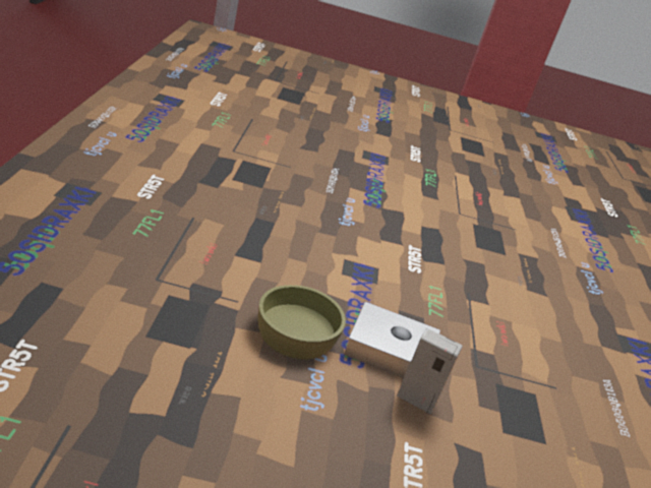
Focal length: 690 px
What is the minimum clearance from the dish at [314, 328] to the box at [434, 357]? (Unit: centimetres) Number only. 7
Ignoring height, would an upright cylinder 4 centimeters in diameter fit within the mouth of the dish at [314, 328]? Yes
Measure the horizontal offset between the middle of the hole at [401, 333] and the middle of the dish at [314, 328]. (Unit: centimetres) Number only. 9
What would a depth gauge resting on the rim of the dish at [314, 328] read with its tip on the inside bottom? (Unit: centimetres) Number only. 2
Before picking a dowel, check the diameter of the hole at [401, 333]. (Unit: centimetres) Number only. 2
